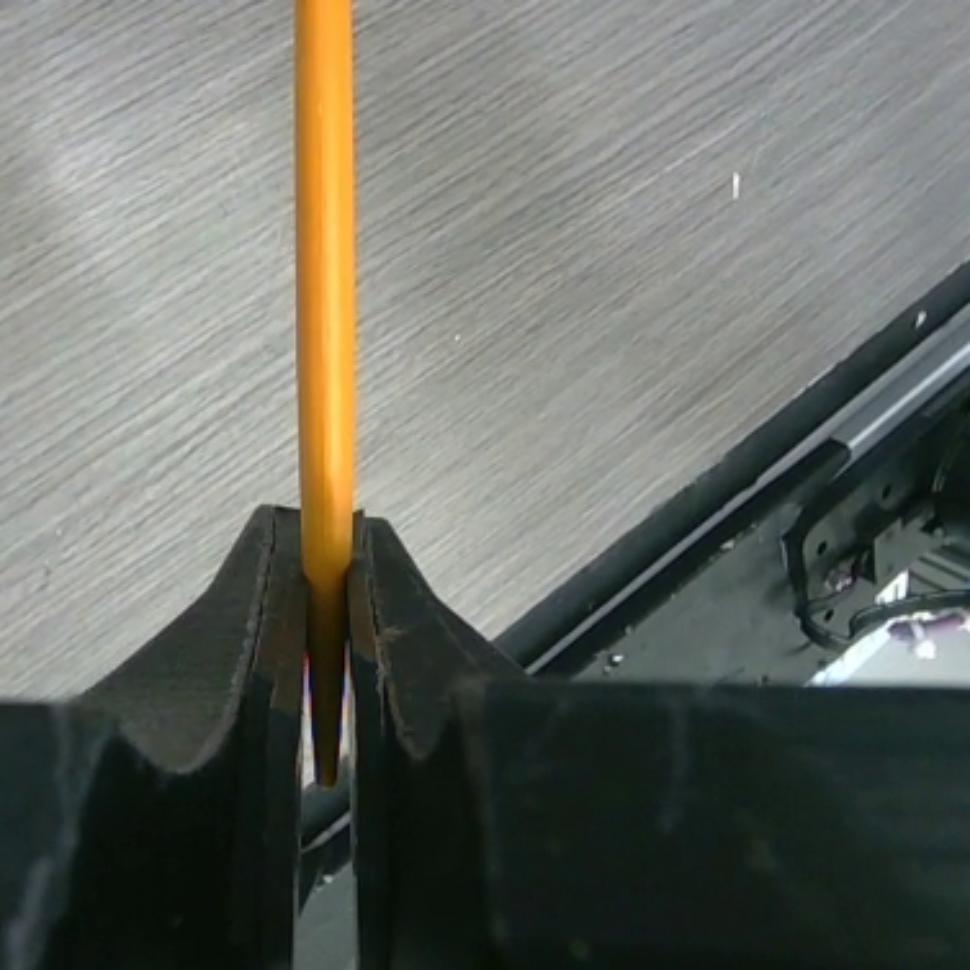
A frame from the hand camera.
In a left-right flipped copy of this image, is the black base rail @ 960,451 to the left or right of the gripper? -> left
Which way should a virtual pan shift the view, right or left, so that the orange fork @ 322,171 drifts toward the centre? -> left
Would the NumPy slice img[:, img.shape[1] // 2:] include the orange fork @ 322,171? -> no
